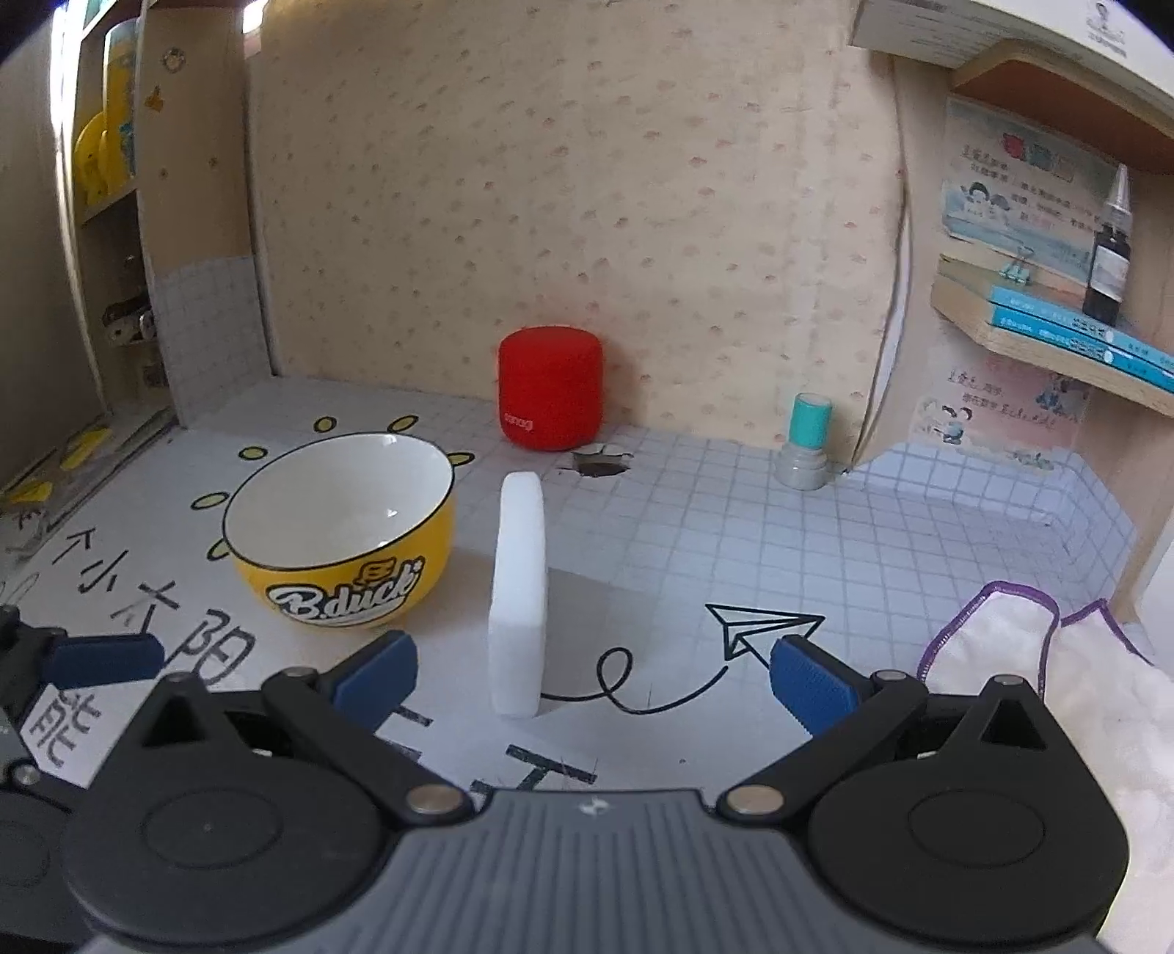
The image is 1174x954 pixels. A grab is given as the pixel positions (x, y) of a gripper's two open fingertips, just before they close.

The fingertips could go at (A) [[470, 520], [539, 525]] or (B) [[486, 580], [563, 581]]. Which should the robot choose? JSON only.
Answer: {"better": "B", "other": "finger_hits_object"}

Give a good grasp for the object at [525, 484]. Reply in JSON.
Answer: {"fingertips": [[477, 591], [572, 592]]}

